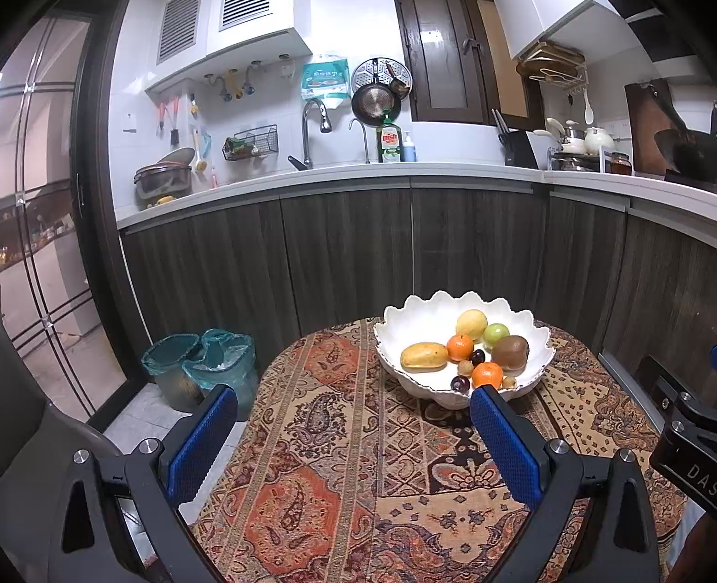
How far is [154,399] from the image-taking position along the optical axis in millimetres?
1024

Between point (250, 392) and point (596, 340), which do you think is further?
point (250, 392)

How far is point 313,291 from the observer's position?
3.062ft

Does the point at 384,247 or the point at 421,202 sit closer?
the point at 421,202

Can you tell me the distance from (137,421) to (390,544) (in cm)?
128.5

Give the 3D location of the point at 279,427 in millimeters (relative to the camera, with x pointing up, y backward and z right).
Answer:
(-175, -327, -102)

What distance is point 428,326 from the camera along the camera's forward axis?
50.8cm

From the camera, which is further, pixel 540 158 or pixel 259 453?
pixel 540 158

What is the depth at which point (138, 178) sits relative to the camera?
0.914 metres

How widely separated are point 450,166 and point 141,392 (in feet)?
5.406

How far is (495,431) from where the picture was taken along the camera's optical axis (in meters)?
0.082

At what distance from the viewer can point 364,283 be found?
2.964ft

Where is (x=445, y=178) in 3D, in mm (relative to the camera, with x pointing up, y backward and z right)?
(331, -753, 254)

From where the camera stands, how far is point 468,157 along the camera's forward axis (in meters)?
1.188

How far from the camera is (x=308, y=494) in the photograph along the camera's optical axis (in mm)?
236

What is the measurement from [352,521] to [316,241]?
77.2 centimetres

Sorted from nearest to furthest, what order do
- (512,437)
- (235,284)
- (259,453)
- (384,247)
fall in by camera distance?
(512,437)
(259,453)
(384,247)
(235,284)

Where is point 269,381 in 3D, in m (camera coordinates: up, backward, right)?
(-0.141, -0.418, -0.141)

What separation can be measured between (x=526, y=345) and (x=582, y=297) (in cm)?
38.7

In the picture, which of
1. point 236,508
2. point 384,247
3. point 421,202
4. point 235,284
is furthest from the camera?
point 235,284

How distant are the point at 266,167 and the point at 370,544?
4.968ft

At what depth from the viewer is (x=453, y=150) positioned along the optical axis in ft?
3.890

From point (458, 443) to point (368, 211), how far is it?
0.679 m
